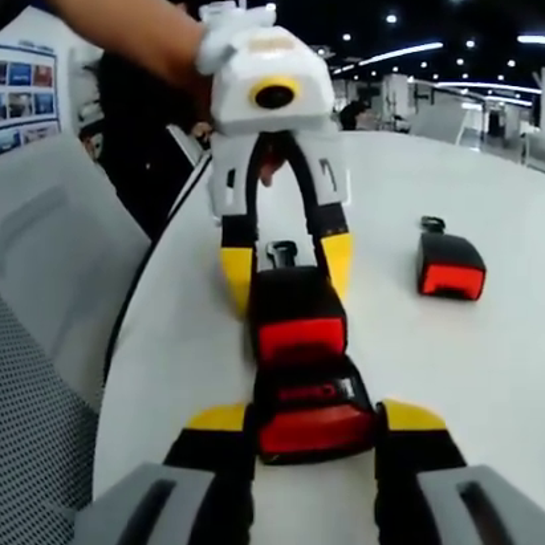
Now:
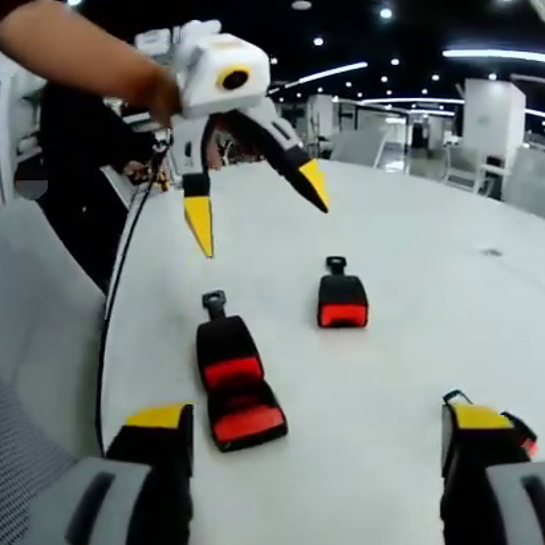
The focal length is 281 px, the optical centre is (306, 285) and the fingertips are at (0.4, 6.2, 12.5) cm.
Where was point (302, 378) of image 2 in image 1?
[399, 354]
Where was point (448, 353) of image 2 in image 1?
out of view
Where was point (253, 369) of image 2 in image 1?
[333, 336]
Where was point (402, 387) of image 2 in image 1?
[526, 387]
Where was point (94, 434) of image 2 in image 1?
[99, 396]
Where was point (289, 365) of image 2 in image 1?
[381, 335]
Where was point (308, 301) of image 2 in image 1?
[403, 261]
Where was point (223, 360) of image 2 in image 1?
[289, 318]
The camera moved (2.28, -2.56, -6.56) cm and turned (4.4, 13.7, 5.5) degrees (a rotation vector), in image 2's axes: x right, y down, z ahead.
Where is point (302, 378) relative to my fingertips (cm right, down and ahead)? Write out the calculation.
Same point in image 1: (399, 354)
Lens distortion: too large to triangulate
Depth by eye: about 22.2 cm
Right of the camera: about -0.3 cm
Down from the camera: about 7.7 cm
From the fingertips = (right, down, depth) - fingertips = (-0.3, 7.7, 22.2) - (0.4, 6.2, 12.5) = (-0.7, 1.5, 9.7) cm
Between the fingers? no
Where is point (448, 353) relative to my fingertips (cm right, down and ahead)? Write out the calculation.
Same point in image 1: out of view, so can't triangulate
Depth by eye: about 23.8 cm
Right of the camera: about 13.5 cm
Down from the camera: about 6.5 cm
From the fingertips = (right, down, depth) - fingertips = (13.5, 6.5, 23.8) - (0.4, 6.2, 12.5) = (13.1, 0.3, 11.3) cm
Between the fingers? no
